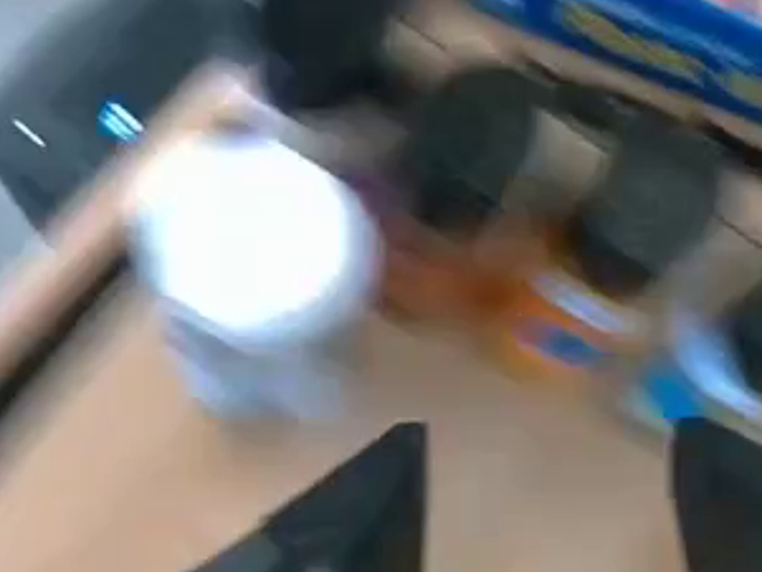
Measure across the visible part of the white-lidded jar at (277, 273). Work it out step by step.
Actual size: about 5.0 cm
Edge pixels: (140, 273), (375, 273)
Size in the image = 375 - 140 = 235 px
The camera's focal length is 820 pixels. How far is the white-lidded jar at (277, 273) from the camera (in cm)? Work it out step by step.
Distance = focal length * actual size / size in the image = 820 * 5.0 / 235 = 17.4 cm
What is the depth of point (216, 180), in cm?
18.1
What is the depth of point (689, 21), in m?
0.366
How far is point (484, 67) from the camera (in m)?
0.209
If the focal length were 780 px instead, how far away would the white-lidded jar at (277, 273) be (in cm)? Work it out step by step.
Distance = focal length * actual size / size in the image = 780 * 5.0 / 235 = 16.6 cm
